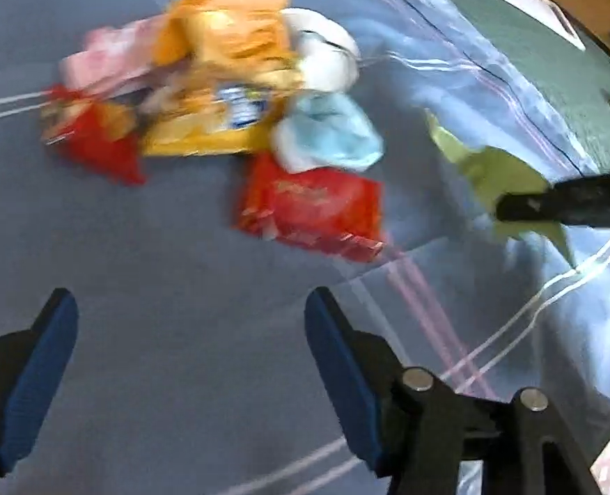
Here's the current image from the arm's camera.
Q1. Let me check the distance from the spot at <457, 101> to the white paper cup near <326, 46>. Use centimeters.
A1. 17.5

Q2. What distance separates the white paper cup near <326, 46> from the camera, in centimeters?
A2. 35.5

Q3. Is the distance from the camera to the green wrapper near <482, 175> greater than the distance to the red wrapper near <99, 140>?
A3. yes

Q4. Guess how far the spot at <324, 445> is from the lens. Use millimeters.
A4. 211

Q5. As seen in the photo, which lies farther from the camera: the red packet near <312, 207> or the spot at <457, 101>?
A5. spot at <457, 101>

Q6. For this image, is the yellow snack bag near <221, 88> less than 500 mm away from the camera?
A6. yes

